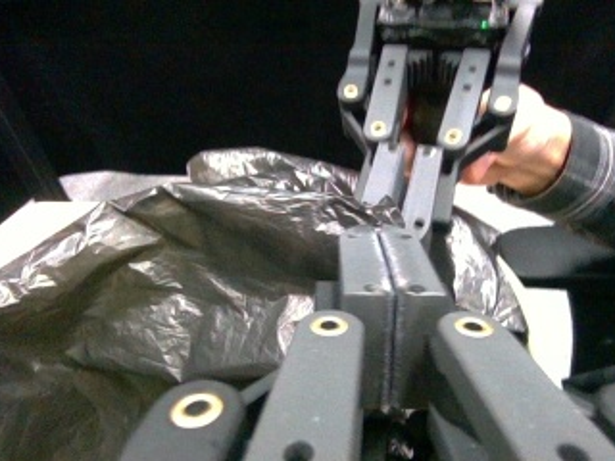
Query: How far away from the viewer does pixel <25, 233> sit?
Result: 58.3 centimeters, roughly.
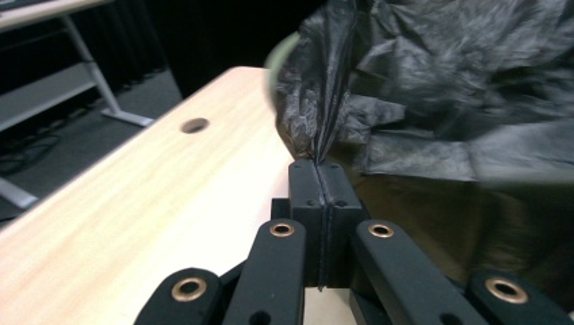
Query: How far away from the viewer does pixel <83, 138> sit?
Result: 180.7 centimeters, roughly.
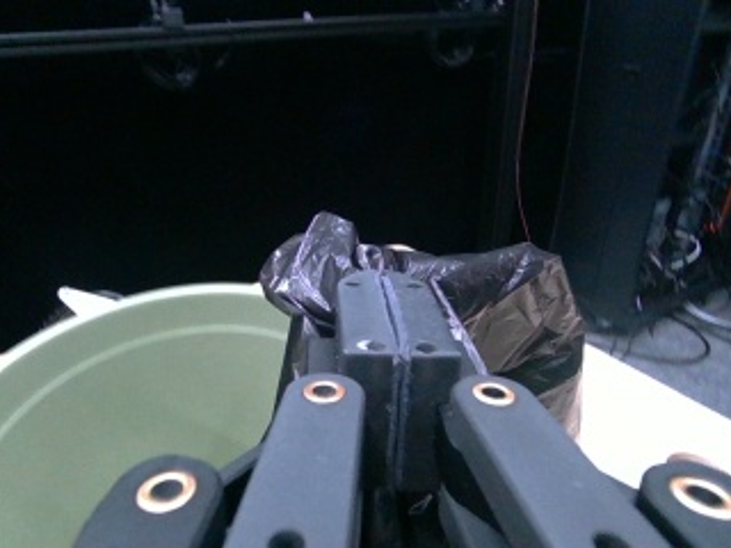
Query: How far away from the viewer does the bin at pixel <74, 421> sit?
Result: 29.9 centimeters, roughly.
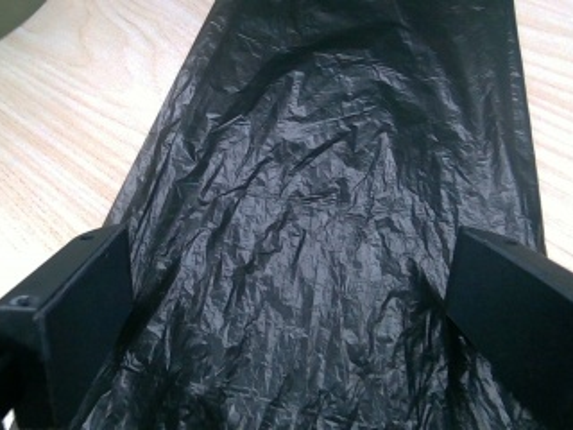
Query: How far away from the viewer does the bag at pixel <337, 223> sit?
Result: 11.6 centimeters, roughly.
